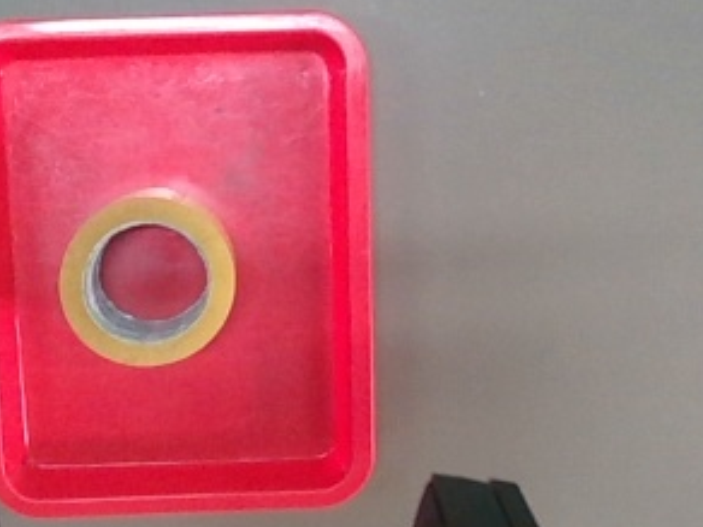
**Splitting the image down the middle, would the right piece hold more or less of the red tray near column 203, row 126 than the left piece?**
Less.

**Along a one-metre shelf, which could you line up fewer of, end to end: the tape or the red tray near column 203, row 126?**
The red tray.

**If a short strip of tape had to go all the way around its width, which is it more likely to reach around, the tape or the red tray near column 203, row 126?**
The tape.

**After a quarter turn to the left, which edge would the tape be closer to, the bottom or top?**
Bottom.

